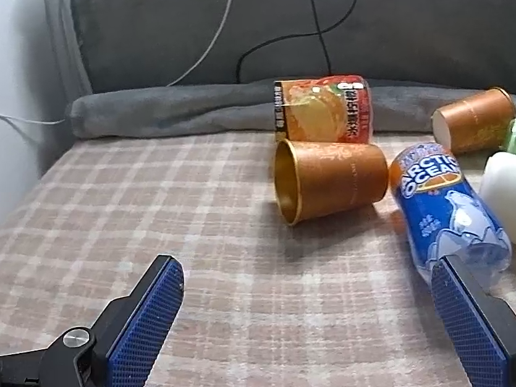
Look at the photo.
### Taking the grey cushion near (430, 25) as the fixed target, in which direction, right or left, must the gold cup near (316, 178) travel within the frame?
Right

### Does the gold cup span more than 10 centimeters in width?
No

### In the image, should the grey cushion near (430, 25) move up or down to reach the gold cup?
Down

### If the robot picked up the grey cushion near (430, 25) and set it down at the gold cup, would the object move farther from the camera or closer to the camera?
Closer

